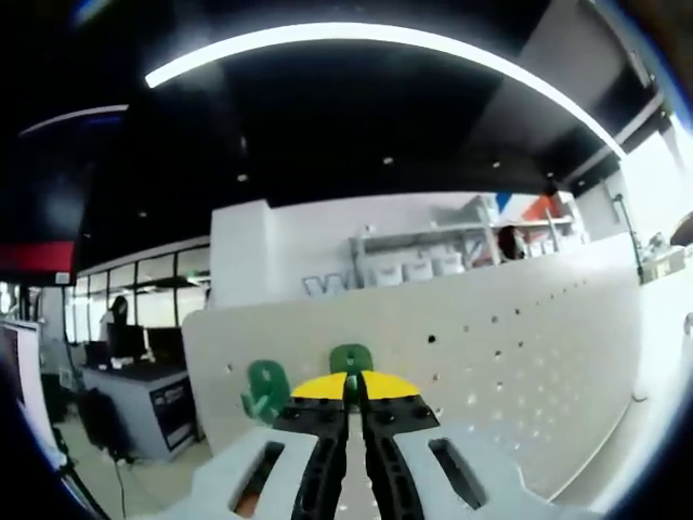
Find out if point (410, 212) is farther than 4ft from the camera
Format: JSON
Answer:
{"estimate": true}
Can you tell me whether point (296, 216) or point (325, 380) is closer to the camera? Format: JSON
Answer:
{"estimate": "point (325, 380)"}
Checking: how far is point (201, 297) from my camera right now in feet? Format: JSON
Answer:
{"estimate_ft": 9.5}
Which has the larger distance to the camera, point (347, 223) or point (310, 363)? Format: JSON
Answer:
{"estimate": "point (347, 223)"}
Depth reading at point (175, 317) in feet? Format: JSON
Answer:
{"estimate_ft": 9.1}
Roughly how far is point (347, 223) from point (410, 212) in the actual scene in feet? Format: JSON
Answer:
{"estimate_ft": 2.8}
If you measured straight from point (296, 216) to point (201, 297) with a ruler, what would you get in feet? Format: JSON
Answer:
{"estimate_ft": 6.2}
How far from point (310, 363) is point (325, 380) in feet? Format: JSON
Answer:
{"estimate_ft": 0.1}
